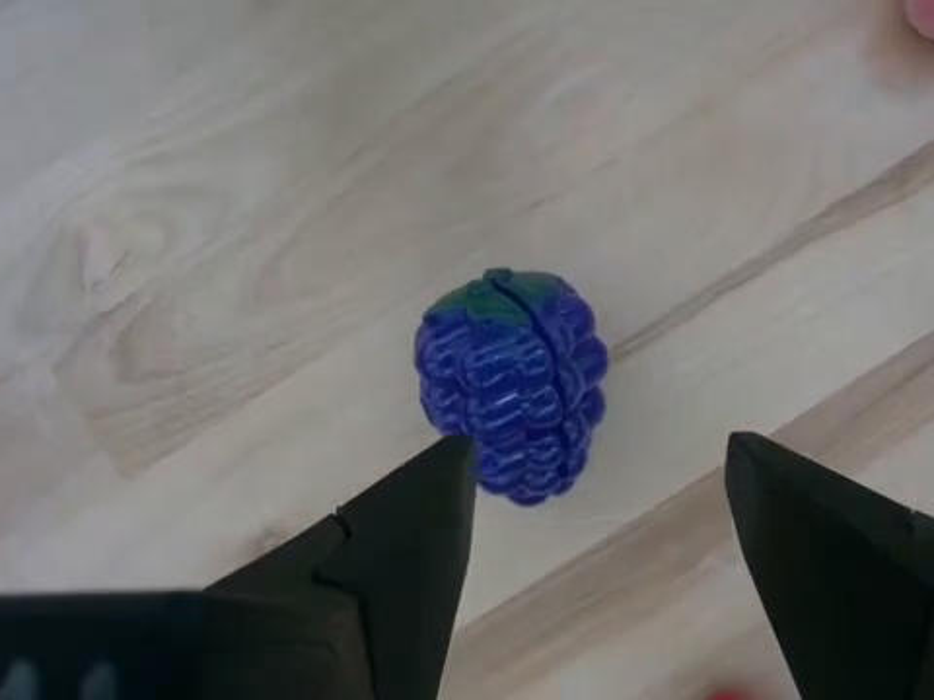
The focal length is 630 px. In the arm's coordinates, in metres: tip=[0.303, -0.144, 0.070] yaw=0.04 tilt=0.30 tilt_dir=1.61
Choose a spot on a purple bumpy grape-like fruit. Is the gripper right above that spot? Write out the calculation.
Purple bumpy grape-like fruit: at (512, 358)
Spot straight below the gripper: (591, 421)
Offset right in the picture: about -0.018 m
Offset up in the picture: about 0.017 m
Picture right, in the arm's axes = (cos(yaw), sin(yaw)) = (cos(0.04), sin(0.04)) = (0.999, 0.040)
Picture up, in the arm's axes = (-sin(yaw), cos(yaw)) = (-0.040, 0.999)
Move = offset right * picture right + offset up * picture up = -0.018 * (0.999, 0.040) + 0.017 * (-0.040, 0.999) = (-0.019, 0.016) m
Target = tip + move = (0.303, -0.144) + (-0.019, 0.016) = (0.284, -0.128) m
Length of the move = sqrt((-0.019)^2 + 0.016^2) = 0.025 m
Lined up (within 0.02 m)? 0.025 >= 0.02, so no
